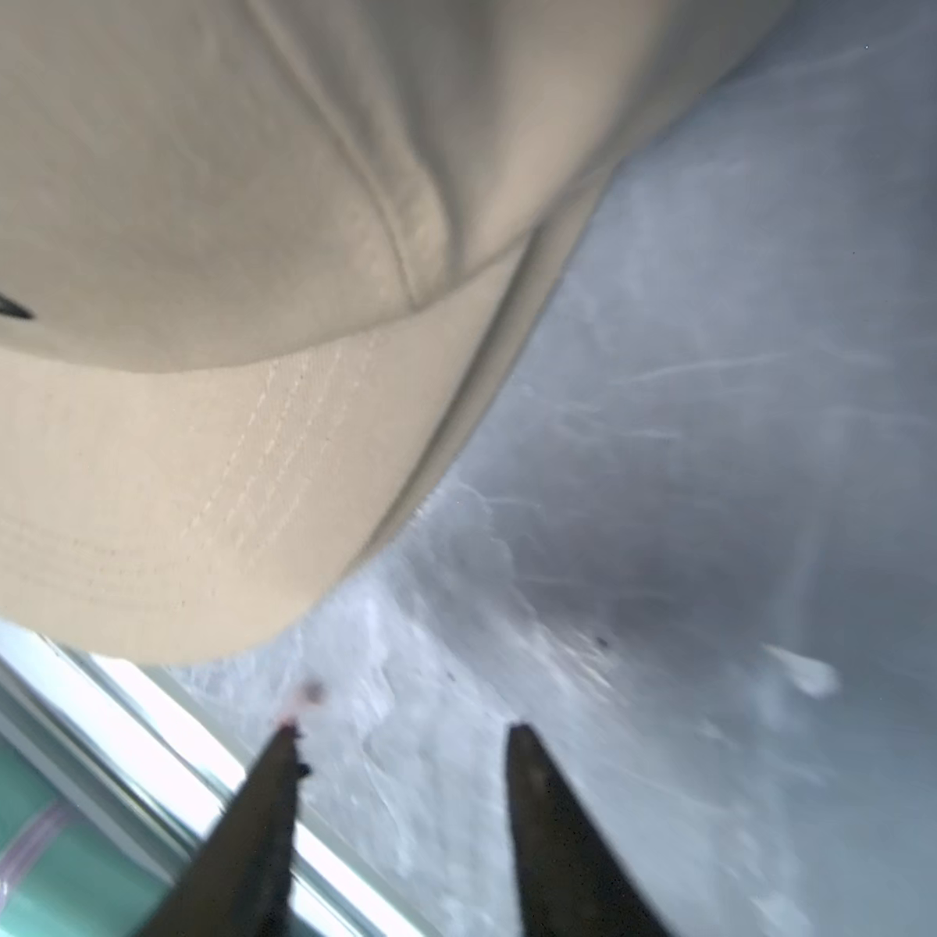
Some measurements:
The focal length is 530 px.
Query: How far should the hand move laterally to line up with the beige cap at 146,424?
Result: 6.4 cm left to line up with the beige cap at 146,424.
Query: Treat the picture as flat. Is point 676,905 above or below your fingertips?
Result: Point 676,905 appears below the fingertips in the picture.
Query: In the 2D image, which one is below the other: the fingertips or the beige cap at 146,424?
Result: The fingertips appear below the beige cap at 146,424 in the 2D image.
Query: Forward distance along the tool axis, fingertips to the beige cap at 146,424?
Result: It's 5.5 cm.
